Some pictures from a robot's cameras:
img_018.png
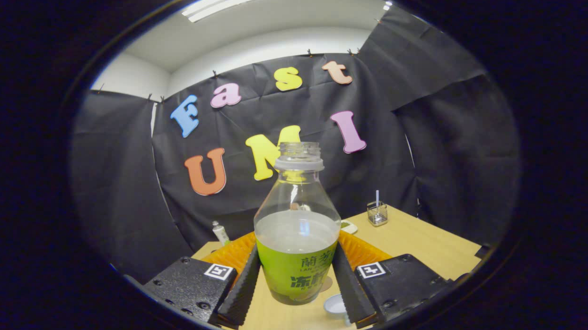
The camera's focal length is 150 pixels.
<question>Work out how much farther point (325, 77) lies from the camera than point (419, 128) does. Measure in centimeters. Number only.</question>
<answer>21.6</answer>
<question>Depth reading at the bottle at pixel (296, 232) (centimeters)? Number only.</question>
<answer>8.2</answer>
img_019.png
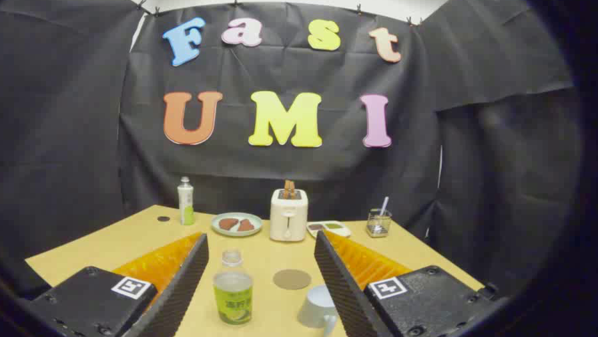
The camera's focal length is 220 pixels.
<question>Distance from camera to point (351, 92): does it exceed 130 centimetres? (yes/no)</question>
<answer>no</answer>
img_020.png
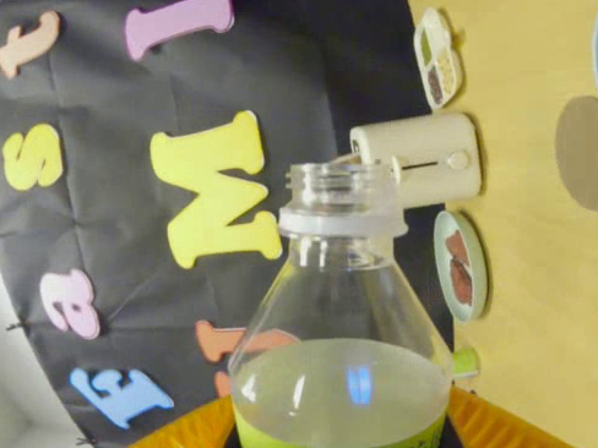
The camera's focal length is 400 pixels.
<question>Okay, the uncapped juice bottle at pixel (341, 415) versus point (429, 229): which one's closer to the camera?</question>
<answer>uncapped juice bottle at pixel (341, 415)</answer>
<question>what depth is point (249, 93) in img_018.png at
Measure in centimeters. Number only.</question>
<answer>90.0</answer>
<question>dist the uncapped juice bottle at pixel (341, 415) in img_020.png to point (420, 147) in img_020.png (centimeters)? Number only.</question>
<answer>46.9</answer>
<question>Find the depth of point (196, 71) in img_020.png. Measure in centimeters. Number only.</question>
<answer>80.2</answer>
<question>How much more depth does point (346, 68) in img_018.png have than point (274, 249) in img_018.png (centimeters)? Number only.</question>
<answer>85.1</answer>
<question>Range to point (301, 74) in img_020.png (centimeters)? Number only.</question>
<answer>76.5</answer>
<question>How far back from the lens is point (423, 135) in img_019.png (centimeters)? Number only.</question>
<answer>107.2</answer>
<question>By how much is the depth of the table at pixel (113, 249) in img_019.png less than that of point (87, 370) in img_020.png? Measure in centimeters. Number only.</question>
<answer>67.5</answer>
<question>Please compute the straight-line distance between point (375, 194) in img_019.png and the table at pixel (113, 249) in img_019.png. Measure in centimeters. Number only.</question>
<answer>111.2</answer>
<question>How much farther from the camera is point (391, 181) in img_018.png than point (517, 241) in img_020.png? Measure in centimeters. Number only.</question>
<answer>40.6</answer>
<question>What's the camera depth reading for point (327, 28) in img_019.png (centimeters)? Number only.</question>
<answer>97.9</answer>
